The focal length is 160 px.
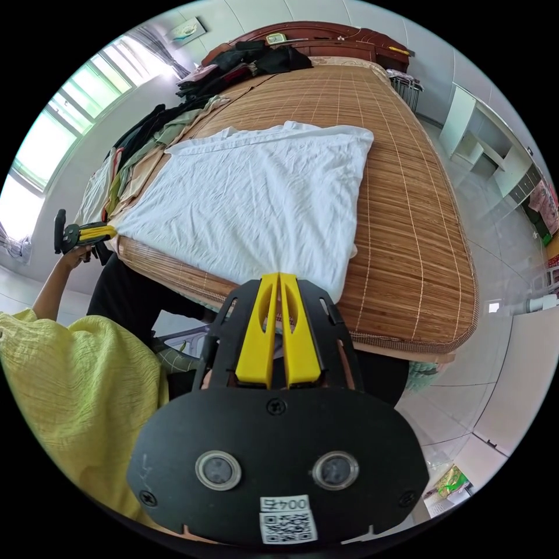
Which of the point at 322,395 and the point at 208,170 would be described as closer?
the point at 322,395

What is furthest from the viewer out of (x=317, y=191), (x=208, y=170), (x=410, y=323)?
(x=208, y=170)

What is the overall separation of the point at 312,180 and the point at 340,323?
22.3 cm

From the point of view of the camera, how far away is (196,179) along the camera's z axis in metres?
0.30

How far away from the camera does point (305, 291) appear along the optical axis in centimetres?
10.3

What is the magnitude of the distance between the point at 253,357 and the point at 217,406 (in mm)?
26

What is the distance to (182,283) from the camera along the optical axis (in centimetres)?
22.5

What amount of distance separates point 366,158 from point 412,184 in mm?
101

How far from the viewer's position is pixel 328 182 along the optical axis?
0.648 ft

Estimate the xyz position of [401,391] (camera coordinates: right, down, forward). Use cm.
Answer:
(16.0, 14.3, 15.0)

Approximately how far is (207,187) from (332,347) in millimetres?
357

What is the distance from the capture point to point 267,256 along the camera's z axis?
0.18 meters

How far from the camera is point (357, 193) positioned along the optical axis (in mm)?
191

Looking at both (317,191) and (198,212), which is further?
(198,212)

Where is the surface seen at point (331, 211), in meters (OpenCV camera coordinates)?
(0.059, -0.086, 0.175)

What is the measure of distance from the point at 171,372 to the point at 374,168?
0.56m

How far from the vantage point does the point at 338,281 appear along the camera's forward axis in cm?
14.3

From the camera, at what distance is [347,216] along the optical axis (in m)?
0.17

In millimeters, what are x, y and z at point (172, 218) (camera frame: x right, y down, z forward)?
(-209, -124, 254)

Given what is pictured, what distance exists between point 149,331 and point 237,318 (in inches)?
18.52

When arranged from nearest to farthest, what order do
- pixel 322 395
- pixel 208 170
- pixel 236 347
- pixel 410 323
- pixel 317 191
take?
pixel 322 395, pixel 236 347, pixel 410 323, pixel 317 191, pixel 208 170

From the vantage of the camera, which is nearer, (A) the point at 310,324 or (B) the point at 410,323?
(A) the point at 310,324

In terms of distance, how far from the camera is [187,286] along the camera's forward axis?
0.22 metres
